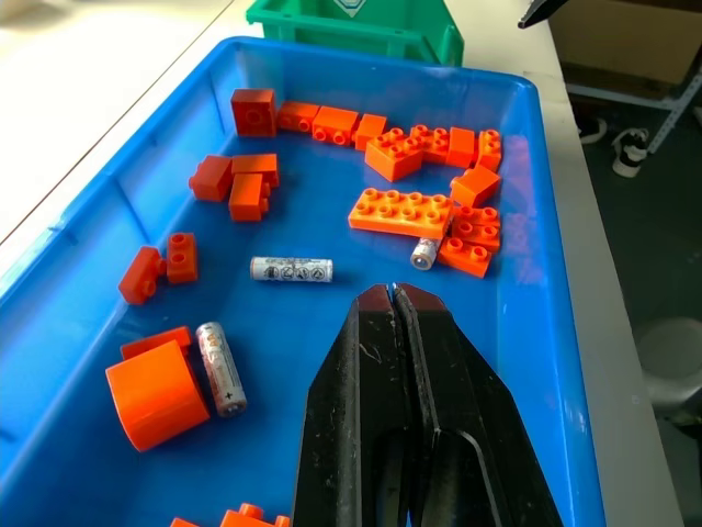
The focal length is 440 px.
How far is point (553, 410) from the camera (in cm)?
15.2
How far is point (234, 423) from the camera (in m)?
0.191
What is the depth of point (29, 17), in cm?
45.4
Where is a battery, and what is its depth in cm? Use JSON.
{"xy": [227, 390], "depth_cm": 18.8}
